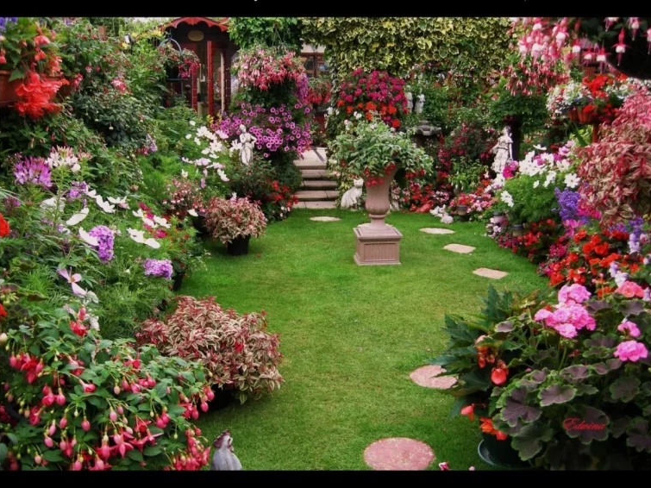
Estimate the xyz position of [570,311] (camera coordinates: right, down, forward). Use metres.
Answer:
(1.06, 0.29, 2.80)

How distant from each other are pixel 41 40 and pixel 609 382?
10.2 feet

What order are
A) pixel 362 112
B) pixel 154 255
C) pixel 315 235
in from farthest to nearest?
pixel 362 112, pixel 315 235, pixel 154 255

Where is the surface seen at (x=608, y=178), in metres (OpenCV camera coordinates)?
(1.29, -0.30, 2.97)

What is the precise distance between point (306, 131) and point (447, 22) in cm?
292

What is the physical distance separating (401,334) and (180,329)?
1873 mm

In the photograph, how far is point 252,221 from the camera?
729 cm

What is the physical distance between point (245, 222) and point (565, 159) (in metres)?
3.53

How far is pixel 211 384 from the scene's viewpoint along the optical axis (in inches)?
145

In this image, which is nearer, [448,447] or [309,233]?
[448,447]

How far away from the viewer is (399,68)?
10687mm

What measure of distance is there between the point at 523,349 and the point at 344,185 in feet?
24.9

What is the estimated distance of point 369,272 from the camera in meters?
6.78

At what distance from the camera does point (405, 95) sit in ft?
35.4

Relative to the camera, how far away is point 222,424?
143 inches

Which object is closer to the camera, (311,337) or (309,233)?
(311,337)

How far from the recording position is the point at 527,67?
8.61 metres

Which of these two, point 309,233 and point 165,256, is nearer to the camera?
point 165,256

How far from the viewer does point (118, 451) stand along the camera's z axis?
7.36ft

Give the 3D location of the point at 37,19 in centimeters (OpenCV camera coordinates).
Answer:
(-159, -124, 359)

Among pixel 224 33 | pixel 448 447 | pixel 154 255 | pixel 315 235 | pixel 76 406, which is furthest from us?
pixel 224 33

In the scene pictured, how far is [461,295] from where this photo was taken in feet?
19.6

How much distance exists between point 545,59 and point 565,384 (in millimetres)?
1287
